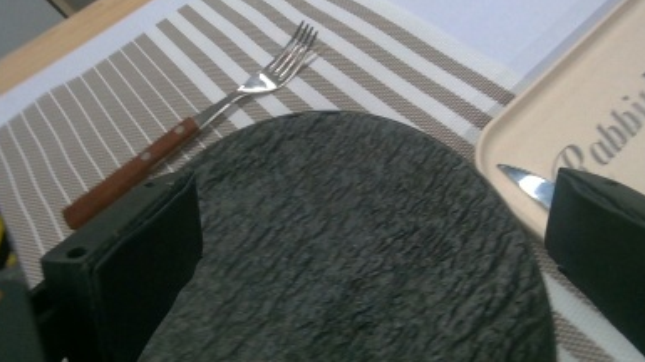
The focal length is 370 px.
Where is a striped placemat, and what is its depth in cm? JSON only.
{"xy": [392, 71], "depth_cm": 24.9}
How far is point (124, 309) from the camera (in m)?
0.063
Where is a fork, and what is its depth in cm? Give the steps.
Position in the image: (268, 79)
Opposite edges: (71, 227), (315, 36)
Span in the image = sqrt((315 - 71)**2 + (227 - 36)**2) = 310 px
True span ~ 20.8 cm
Distance from the camera = focal length * true span / span in the image = 370 * 20.8 / 310 = 24.8 cm
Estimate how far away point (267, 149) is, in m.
0.212
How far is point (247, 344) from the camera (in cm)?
17.0
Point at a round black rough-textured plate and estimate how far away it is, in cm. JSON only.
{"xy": [367, 265], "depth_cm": 17.9}
